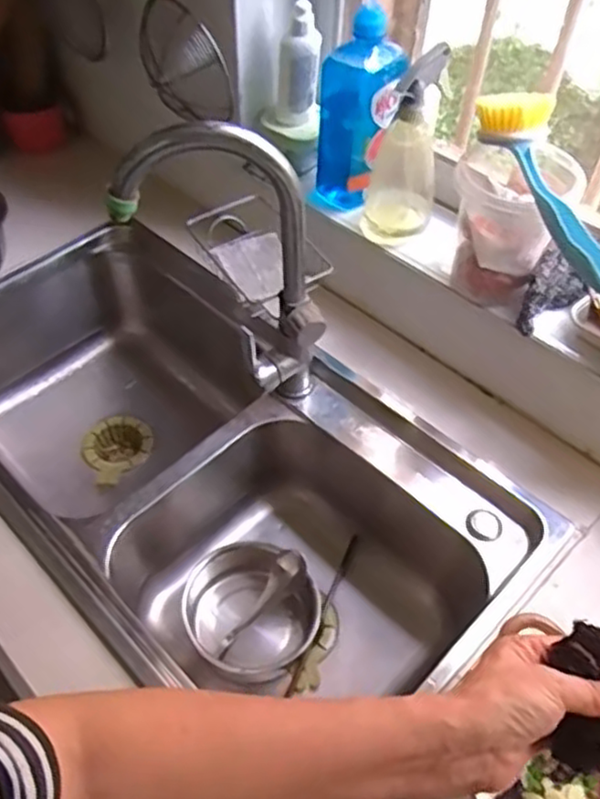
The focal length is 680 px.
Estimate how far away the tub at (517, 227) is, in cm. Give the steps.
Endpoints: (494, 146), (494, 306)
Physical size ≈ 17.4 cm
Size in the image = 306 - 146 = 160 px
Distance = focal length × physical size / size in the image = 680 × 17.4 / 160 = 73.9 cm
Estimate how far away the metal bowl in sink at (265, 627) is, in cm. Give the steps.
Endpoints: (251, 541), (251, 684)
Physical size ≈ 17.3 cm
Size in the image = 684 - 541 = 143 px
Distance = focal length × physical size / size in the image = 680 × 17.3 / 143 = 82.3 cm
